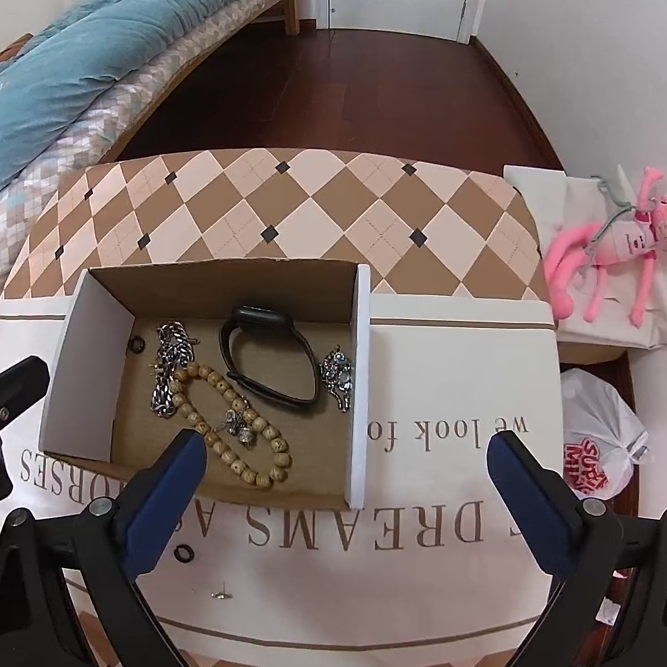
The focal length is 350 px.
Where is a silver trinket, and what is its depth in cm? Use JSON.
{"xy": [338, 375], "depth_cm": 22.0}
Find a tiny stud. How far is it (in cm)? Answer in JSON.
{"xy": [221, 594], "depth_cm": 16.4}
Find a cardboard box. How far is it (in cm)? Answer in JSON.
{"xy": [236, 282], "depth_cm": 19.1}
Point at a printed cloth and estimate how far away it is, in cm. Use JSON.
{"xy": [460, 458], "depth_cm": 20.4}
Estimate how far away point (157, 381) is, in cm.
21.4
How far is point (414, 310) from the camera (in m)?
0.243
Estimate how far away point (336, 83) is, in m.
1.146
